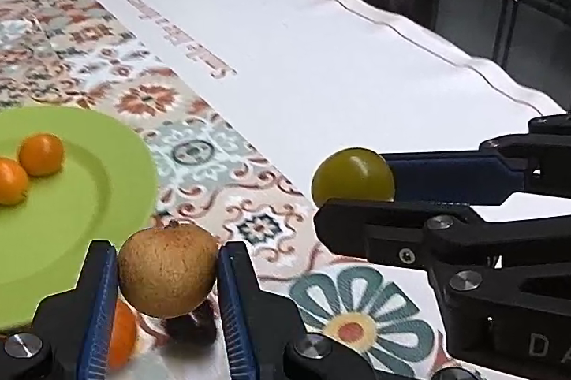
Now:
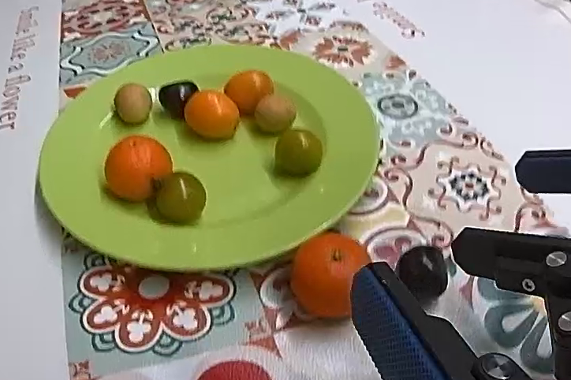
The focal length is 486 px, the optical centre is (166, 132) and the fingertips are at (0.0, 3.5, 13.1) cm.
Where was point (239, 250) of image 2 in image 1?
[20, 310]
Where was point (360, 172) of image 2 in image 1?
[133, 228]
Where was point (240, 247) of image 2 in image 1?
[21, 307]
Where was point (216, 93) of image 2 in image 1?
[7, 160]
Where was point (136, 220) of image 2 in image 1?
out of view
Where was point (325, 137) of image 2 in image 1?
[108, 193]
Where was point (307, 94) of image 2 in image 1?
[97, 151]
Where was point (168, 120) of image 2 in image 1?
out of view
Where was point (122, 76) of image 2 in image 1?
out of view
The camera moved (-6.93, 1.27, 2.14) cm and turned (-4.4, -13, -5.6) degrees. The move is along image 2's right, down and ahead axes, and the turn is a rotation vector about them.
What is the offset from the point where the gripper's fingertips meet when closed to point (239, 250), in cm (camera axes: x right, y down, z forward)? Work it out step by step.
Same point in image 1: (20, 310)
Lens distortion: too large to triangulate
Estimated depth ~ 23.3 cm
Right of the camera ~ 3.6 cm
Down from the camera ~ 5.8 cm
From the fingertips = (right, down, depth) - fingertips = (3.6, 5.8, 23.3) - (0.0, 3.5, 13.1) = (3.6, 2.3, 10.2) cm
Would closing now pinch that exact spot? no
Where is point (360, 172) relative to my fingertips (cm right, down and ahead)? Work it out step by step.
Same point in image 1: (133, 228)
Lens distortion: too large to triangulate
Estimated depth ~ 25.8 cm
Right of the camera ~ 10.9 cm
Down from the camera ~ 2.3 cm
From the fingertips = (right, down, depth) - fingertips = (10.9, 2.3, 25.8) - (0.0, 3.5, 13.1) = (10.9, -1.2, 12.7) cm
Would closing now pinch that exact spot? no
